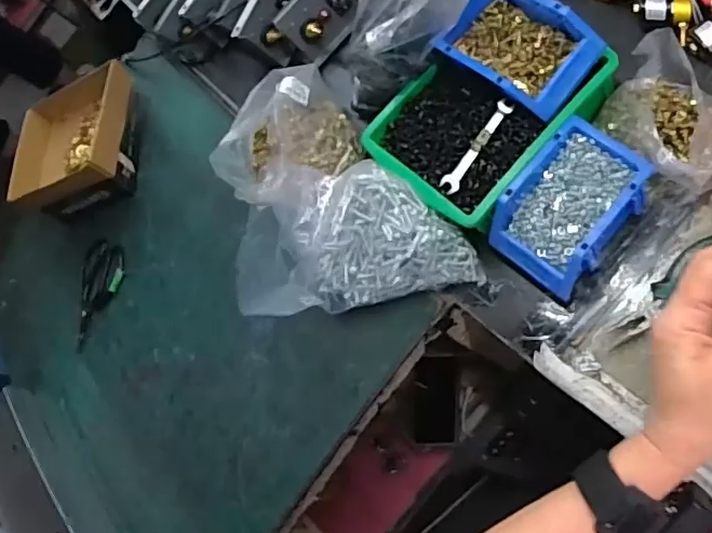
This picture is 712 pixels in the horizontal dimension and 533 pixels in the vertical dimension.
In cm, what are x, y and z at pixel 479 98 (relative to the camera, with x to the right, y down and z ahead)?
(12.4, -17.7, 67.9)

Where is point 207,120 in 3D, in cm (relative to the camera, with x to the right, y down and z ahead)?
(-22.8, -20.6, 94.4)

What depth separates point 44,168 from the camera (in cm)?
97.9

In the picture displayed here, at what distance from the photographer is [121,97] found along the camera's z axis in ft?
2.925

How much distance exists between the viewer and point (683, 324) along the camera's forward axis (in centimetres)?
31.5

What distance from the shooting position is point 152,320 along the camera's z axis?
0.873 metres

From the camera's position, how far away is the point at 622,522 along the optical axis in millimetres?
323

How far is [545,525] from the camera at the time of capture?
336 mm

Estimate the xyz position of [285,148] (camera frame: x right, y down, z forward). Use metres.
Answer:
(-0.085, -0.131, 0.752)

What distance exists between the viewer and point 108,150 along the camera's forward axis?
35.09 inches

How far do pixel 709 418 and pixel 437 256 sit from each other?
39.0 cm

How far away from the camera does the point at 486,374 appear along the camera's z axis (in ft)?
3.321

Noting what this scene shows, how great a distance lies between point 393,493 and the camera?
1.077 m
